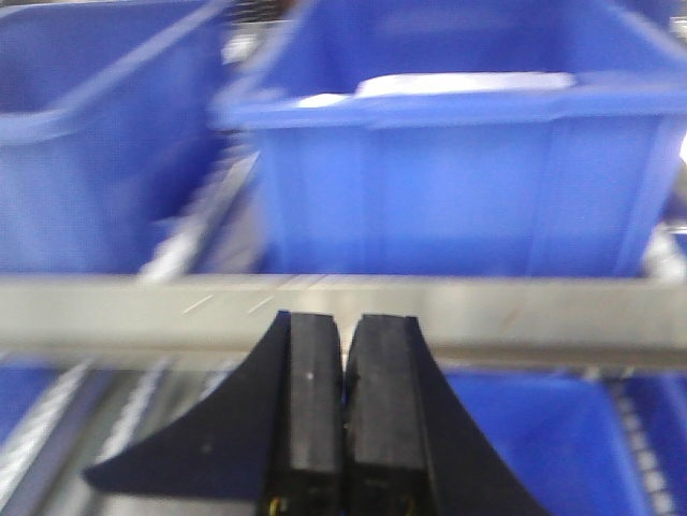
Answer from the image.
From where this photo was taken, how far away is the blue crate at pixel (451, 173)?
approximately 417 millimeters
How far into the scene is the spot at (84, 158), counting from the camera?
approximately 426 millimeters
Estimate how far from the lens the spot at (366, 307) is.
approximately 485 millimeters
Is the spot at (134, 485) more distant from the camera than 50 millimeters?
yep
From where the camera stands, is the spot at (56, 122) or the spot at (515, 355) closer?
the spot at (56, 122)
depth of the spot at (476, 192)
approximately 426 millimeters
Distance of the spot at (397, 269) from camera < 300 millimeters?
nope
